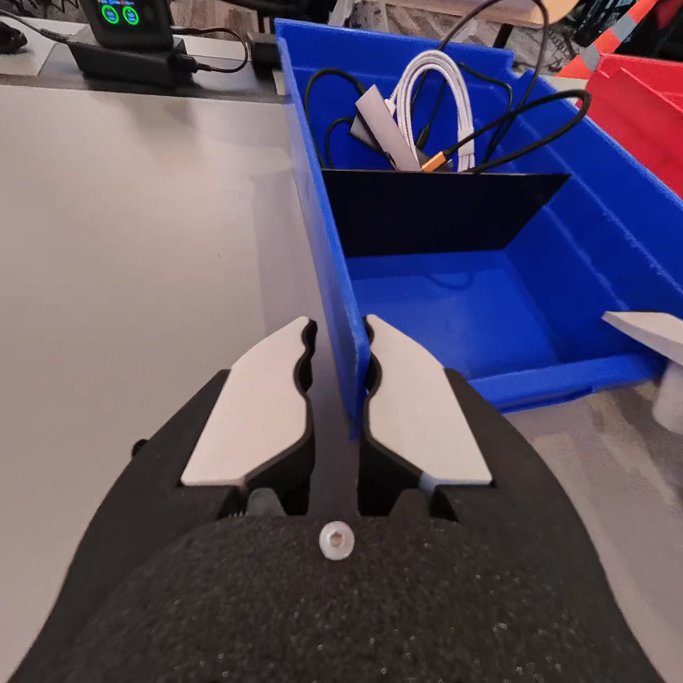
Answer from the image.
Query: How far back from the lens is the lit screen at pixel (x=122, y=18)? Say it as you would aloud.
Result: twenty-nine centimetres
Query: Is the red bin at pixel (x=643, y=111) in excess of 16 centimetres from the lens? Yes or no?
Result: yes
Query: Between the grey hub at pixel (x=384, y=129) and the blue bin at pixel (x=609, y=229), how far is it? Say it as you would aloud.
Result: nineteen centimetres
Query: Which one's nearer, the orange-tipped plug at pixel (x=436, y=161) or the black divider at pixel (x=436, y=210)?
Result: the black divider
